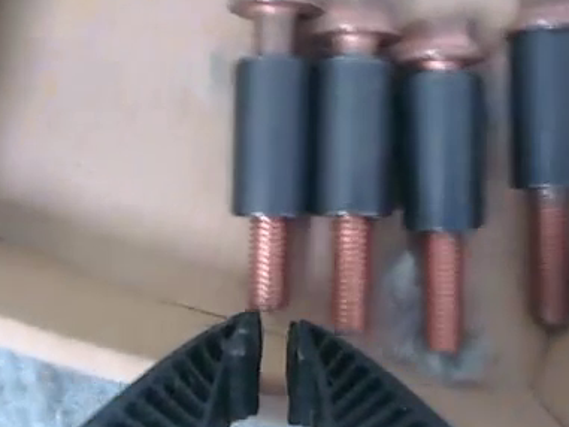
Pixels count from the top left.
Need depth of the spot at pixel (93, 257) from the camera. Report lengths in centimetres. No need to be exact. 17 centimetres
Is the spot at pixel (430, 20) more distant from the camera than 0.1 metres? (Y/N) Y
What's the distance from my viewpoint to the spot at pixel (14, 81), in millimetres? 168 millimetres
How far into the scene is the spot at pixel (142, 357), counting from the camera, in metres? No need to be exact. 0.14 metres
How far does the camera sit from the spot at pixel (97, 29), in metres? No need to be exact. 0.17 metres
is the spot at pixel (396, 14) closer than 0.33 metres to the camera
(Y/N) Y
